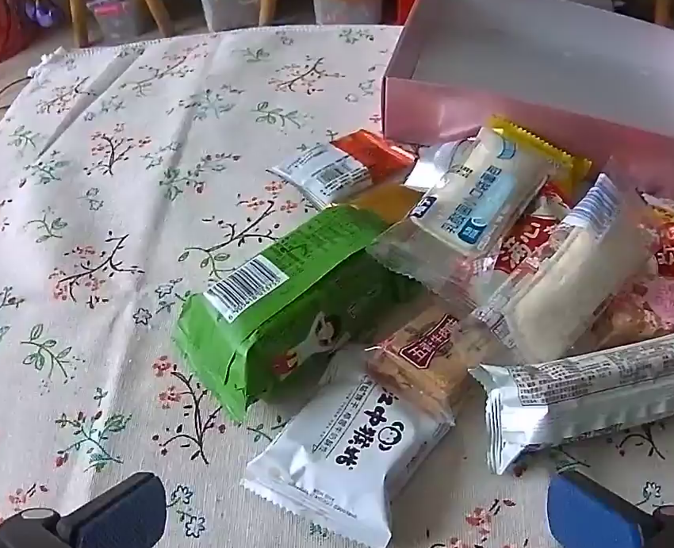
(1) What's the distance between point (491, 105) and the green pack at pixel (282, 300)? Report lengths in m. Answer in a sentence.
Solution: Measured point to point, point (491, 105) and the green pack at pixel (282, 300) are 0.183 m apart.
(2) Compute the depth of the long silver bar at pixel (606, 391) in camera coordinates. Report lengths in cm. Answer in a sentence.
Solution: From the viewpoint of this photo, the long silver bar at pixel (606, 391) is 21.2 cm away.
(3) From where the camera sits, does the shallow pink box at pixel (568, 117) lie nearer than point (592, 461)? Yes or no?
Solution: No
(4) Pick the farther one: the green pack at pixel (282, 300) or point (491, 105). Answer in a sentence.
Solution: Between point (491, 105) and the green pack at pixel (282, 300), the one that lies farther from the camera is point (491, 105).
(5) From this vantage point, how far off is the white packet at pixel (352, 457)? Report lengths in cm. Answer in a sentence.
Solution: In this image, the depth of the white packet at pixel (352, 457) is roughly 21.5 cm.
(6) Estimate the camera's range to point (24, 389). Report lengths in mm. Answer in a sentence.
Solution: Along the camera's viewing axis, point (24, 389) is 259 mm out.
